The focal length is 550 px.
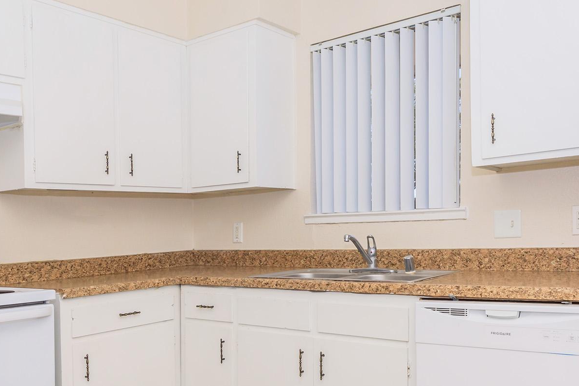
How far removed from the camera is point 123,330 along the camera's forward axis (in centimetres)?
238

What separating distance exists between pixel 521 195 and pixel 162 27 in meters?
2.12

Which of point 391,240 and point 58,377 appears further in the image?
point 391,240

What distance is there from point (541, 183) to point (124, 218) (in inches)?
88.1

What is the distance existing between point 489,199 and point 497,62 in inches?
24.0

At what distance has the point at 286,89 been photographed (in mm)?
3101

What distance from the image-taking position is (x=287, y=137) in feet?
10.1

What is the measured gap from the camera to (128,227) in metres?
3.25

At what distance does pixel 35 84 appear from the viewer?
2.63m

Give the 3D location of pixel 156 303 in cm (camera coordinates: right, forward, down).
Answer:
(-57, 251, 50)

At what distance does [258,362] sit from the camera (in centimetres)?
225

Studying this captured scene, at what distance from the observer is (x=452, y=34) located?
8.26ft

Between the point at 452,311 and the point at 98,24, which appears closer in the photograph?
the point at 452,311

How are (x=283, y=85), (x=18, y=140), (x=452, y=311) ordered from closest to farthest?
(x=452, y=311), (x=18, y=140), (x=283, y=85)

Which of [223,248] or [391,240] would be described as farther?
[223,248]

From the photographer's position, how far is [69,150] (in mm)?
2704

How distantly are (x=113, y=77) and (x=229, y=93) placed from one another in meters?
0.54

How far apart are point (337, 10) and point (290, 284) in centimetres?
157

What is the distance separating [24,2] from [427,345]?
2.21m

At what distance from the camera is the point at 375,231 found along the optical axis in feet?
8.86

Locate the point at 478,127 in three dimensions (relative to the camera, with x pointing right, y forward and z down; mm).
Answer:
(711, 2007, -245)

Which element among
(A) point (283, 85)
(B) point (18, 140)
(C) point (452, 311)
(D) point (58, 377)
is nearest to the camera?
(C) point (452, 311)

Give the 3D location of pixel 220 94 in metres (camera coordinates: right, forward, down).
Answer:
(-0.34, 3.06, -0.50)
